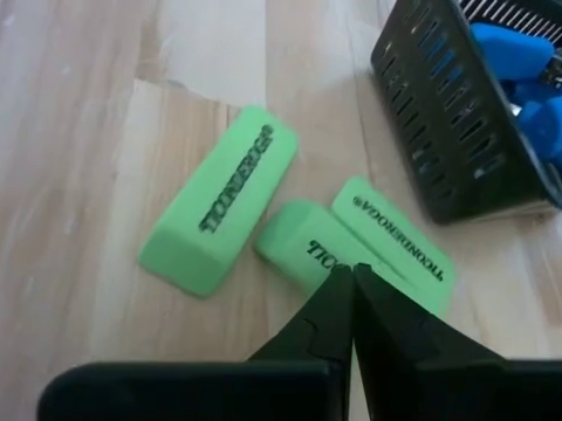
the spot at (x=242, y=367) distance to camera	3.5 centimetres
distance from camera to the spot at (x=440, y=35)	16.0 centimetres
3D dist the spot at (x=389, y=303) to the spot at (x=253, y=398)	4.9 centimetres
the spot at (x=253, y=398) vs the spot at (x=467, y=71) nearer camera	the spot at (x=253, y=398)
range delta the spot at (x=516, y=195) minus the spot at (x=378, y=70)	-6.8 centimetres
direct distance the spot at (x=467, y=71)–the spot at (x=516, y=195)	5.5 centimetres
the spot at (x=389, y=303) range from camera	7.8 centimetres
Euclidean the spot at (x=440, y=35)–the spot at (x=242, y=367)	17.2 centimetres
